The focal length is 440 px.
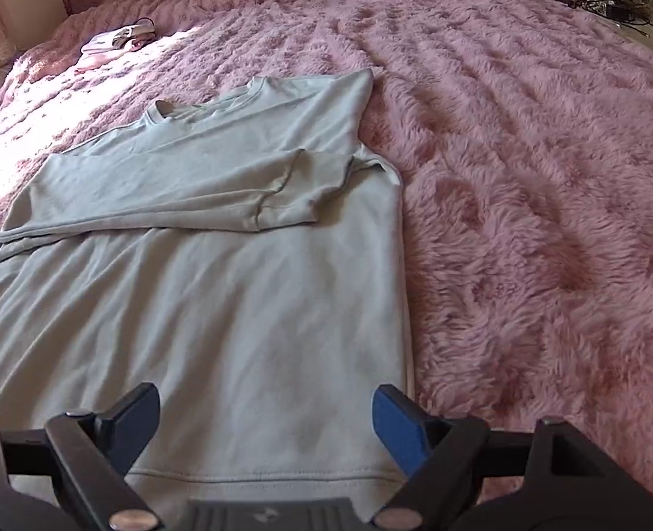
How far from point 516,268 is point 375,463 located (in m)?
0.153

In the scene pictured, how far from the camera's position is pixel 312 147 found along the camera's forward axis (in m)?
0.456

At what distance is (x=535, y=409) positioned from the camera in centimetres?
20.9

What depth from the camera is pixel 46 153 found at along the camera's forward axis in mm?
663

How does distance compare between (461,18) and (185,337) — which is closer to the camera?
(185,337)

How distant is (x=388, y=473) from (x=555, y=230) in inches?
7.81

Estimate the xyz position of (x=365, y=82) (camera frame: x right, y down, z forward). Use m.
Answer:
(0.053, -0.229, 0.535)

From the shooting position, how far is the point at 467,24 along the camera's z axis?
776mm

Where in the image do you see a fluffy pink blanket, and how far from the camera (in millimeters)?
[543,168], 359 millimeters

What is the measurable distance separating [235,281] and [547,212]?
9.53 inches

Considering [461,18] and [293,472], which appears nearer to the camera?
[293,472]

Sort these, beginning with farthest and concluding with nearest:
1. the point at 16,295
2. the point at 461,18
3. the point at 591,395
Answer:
the point at 461,18
the point at 16,295
the point at 591,395

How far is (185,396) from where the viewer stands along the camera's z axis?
26.2 centimetres

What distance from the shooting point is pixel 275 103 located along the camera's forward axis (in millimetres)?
571

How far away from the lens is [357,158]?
0.408 m

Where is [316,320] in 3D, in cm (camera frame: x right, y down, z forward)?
(-0.6, 3.5, 28.5)

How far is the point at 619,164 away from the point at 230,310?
0.347m

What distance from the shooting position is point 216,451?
0.232 metres
